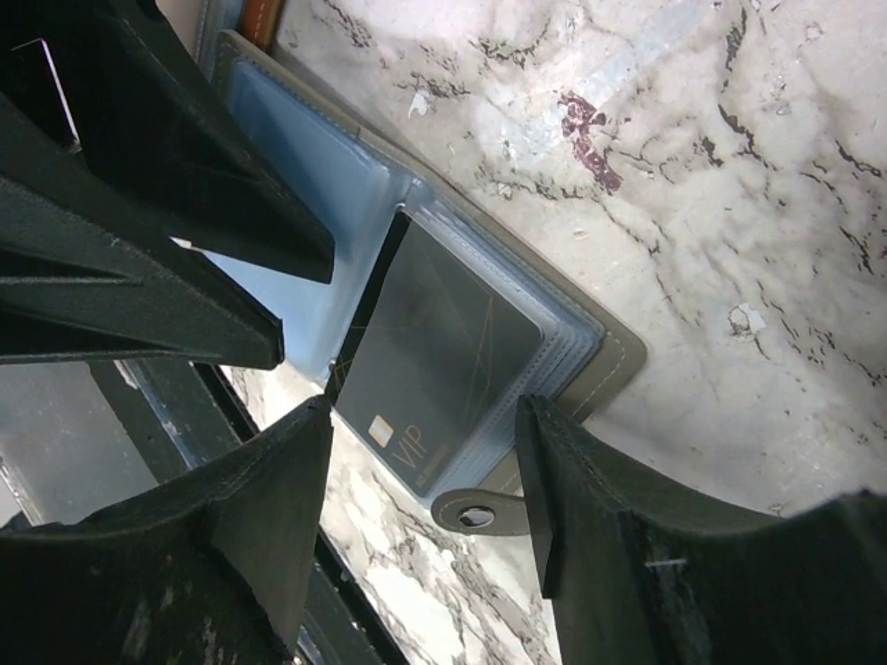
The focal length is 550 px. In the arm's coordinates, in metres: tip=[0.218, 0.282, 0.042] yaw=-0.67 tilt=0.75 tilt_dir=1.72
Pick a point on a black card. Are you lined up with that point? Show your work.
Black card: at (435, 349)
Where the gripper would land if it went straight down: (457, 386)
Gap right in the picture ≈ -0.007 m
Gap up in the picture ≈ 0.010 m
Picture right, in the arm's axes = (cos(yaw), sin(yaw)) = (cos(-0.67), sin(-0.67)) = (0.784, -0.621)
Picture up, in the arm's axes = (-sin(yaw), cos(yaw)) = (0.621, 0.784)
Move = gap right * picture right + gap up * picture up = -0.007 * (0.784, -0.621) + 0.010 * (0.621, 0.784) = (0.001, 0.012) m
Goal = tip + move = (0.218, 0.282) + (0.001, 0.012) = (0.219, 0.294) m
Length of the move = sqrt(0.001^2 + 0.012^2) = 0.012 m
Lined up (within 0.02 m)? 0.012 < 0.02, so yes
